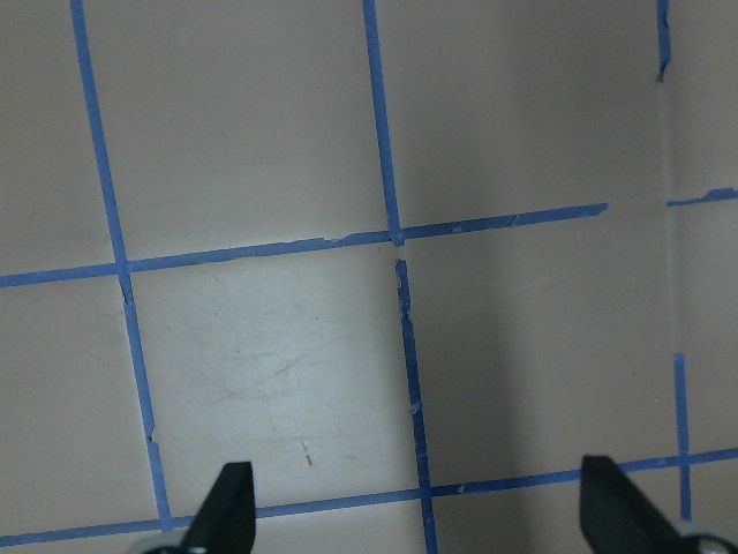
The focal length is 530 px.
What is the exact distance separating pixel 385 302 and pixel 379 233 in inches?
2.43

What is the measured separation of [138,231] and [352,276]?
18.9cm

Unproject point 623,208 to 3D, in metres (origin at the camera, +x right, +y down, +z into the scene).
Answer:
(0.219, -0.060, 0.468)

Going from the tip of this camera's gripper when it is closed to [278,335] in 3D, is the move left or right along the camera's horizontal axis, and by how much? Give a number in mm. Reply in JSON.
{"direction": "left", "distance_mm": 97}

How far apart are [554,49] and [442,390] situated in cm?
31.1

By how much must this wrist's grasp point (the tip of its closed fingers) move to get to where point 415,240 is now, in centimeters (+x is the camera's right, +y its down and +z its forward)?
(2.5, -9.0, 30.8)

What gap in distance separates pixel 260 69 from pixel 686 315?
0.434 meters

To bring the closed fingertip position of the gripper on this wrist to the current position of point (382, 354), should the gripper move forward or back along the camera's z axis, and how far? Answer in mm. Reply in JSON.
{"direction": "forward", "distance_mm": 320}

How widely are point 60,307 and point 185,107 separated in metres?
0.207

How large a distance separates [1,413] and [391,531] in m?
0.373

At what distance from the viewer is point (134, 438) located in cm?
48.6

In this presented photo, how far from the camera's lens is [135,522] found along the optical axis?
496 mm

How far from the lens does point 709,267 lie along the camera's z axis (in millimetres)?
477

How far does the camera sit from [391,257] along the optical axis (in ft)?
1.541

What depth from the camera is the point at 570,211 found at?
0.468 metres

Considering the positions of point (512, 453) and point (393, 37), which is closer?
point (393, 37)

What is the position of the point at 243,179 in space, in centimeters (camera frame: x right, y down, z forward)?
(-11.2, -8.3, 45.9)

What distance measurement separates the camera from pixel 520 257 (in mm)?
472

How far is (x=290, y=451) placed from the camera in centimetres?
49.0

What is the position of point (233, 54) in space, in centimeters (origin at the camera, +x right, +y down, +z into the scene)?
(-11.7, -18.5, 44.5)

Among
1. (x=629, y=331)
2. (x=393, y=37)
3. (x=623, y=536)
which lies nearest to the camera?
(x=623, y=536)

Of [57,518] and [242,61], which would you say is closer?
[242,61]

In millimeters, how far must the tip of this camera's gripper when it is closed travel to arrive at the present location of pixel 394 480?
360

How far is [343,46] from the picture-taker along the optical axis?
1.464 ft

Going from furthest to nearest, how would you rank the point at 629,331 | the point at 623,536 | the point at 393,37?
the point at 629,331
the point at 393,37
the point at 623,536

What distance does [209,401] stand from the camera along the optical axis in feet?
1.584

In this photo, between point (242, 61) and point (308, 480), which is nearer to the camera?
point (242, 61)
